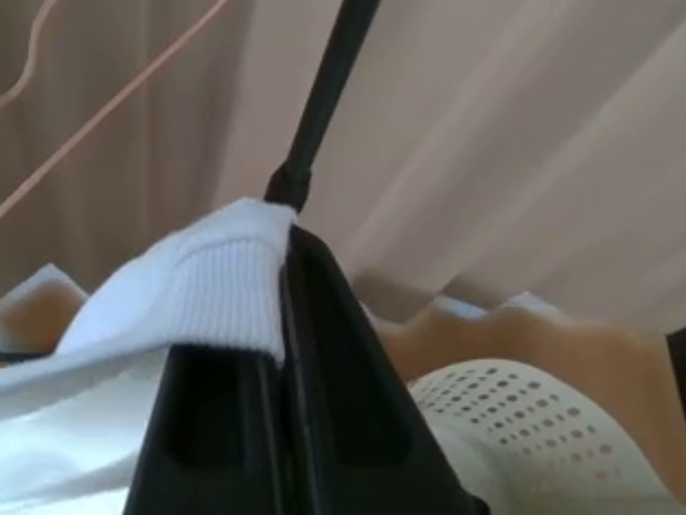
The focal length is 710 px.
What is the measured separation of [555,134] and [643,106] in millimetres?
88

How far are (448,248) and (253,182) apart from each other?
374 millimetres

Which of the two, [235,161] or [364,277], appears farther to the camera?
[364,277]

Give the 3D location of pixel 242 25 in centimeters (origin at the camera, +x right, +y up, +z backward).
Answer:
(-9.3, 21.0, -63.2)

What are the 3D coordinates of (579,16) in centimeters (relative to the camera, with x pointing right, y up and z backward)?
(19.9, 20.9, -66.1)

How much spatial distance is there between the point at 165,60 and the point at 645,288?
2.978 feet

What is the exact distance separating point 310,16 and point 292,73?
0.08 m

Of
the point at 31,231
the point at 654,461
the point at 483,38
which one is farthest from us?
the point at 654,461

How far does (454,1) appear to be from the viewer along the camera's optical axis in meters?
0.65

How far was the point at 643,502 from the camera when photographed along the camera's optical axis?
3.593 feet

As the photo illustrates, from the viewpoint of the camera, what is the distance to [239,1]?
24.18 inches

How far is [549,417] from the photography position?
46.75 inches

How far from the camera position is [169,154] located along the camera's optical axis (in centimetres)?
91.7

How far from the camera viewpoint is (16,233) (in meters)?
1.06

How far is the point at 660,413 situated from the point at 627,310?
0.861 ft

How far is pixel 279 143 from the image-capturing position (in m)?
0.82

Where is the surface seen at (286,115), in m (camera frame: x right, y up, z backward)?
(-0.065, 0.154, -0.764)

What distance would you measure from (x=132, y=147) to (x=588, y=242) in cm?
67.5

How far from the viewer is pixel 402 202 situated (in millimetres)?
994

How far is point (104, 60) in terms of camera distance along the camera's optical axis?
0.73m

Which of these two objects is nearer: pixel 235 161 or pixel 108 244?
pixel 235 161

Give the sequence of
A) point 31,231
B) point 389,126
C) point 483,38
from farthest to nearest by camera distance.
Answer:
point 31,231
point 389,126
point 483,38

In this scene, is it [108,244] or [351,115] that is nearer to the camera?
[351,115]
